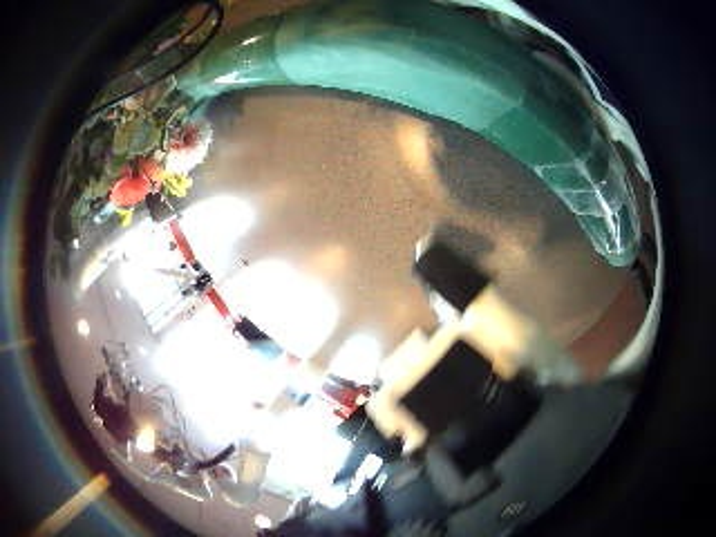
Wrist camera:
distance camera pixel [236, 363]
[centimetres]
313.0
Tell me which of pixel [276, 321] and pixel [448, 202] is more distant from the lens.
pixel [276, 321]
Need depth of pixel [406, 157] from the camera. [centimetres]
6.3
